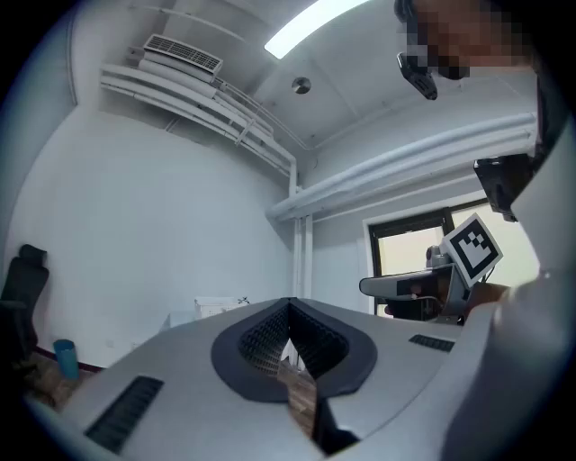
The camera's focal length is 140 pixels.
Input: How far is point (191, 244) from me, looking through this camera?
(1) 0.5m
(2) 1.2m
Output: (2)
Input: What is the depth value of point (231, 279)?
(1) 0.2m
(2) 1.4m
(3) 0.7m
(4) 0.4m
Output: (2)
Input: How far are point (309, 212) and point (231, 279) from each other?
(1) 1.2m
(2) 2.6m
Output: (1)
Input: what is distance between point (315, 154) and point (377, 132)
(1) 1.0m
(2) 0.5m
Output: (1)
